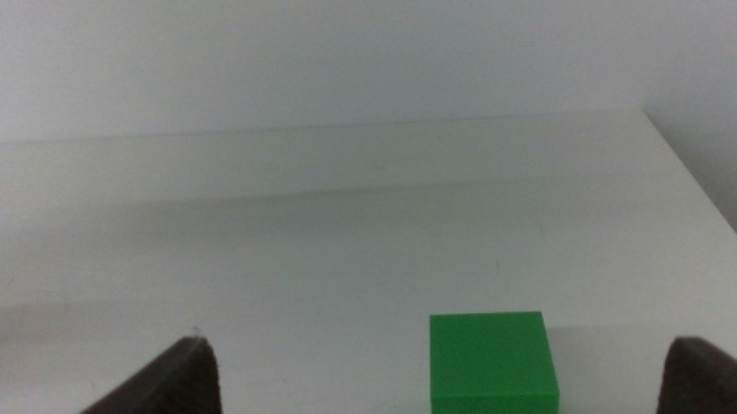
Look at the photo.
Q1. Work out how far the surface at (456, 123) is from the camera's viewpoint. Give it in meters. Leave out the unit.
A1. 0.638

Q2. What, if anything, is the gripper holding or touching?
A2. The gripper doesn't appear to be holding or touching anything.

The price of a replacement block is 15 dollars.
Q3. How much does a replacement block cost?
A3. A replacement block costs 15 dollars.

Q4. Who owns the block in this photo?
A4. I can't tell from the photo who owns the block.

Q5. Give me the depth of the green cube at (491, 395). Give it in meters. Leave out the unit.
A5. 0.285

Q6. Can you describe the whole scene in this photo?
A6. A green block sits on a plain, pale surface with light-coloured walls behind it and to the right. Two dark gripper tips poke into view at the bottom, one on each side of the block.

